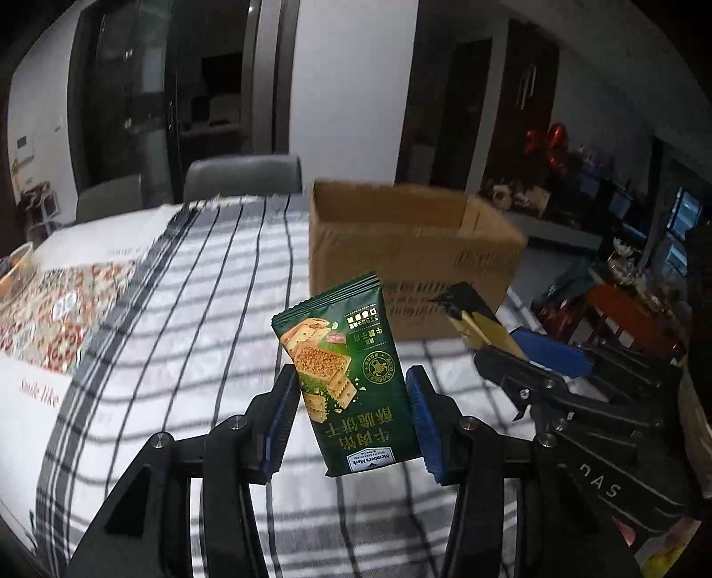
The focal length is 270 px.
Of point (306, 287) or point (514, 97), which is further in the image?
point (514, 97)

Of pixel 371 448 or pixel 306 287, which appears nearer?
pixel 371 448

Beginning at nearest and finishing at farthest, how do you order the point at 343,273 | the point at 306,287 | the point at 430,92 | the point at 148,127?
the point at 343,273 → the point at 306,287 → the point at 148,127 → the point at 430,92

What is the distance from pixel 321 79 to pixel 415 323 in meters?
1.348

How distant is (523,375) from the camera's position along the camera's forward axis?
0.107 metres

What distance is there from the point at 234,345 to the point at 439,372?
0.247 metres

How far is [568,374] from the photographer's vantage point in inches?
4.75

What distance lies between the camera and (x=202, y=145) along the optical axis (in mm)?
2561

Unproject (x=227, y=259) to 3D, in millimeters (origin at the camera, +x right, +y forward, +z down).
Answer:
(-220, 443, -76)

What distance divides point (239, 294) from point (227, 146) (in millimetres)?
3214

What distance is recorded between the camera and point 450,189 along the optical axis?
286.2cm

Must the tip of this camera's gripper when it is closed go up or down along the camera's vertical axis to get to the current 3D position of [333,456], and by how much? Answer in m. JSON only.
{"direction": "down", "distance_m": 0.035}

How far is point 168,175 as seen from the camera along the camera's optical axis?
4.193 feet

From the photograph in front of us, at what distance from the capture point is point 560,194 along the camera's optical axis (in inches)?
83.33

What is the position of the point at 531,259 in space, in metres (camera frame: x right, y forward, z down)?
(1.690, 2.159, -0.403)

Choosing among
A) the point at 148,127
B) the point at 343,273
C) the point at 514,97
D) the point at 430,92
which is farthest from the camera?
the point at 430,92

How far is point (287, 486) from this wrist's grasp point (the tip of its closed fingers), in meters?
0.150

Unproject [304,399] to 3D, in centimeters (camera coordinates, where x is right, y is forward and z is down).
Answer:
(-2.1, 11.1, 4.2)

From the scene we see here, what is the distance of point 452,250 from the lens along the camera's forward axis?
245 millimetres

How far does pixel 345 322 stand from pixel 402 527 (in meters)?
0.195

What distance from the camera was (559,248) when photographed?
7.859ft

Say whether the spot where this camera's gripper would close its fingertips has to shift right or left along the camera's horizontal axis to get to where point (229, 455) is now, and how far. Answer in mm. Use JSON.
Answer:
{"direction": "left", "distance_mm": 34}

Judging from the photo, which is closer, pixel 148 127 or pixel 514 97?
pixel 148 127

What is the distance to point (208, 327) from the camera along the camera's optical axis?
32.1 centimetres

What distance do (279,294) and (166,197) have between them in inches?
63.61

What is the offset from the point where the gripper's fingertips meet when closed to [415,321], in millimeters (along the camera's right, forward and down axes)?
(72, 176, -13)

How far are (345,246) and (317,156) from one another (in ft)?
4.296
